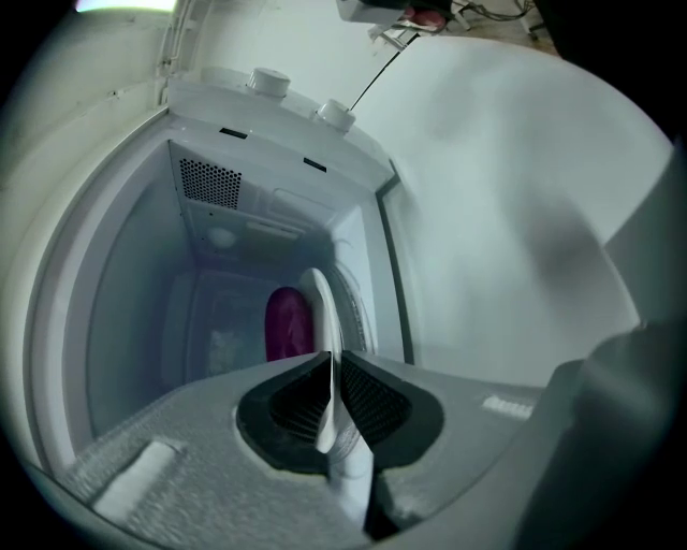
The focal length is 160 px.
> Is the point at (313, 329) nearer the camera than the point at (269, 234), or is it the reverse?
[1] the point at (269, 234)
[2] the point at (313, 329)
[2]
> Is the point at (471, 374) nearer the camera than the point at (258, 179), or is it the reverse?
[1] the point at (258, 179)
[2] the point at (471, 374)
[2]
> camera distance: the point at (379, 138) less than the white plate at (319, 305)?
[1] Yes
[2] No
[2]
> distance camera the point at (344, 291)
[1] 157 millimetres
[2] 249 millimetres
[1]
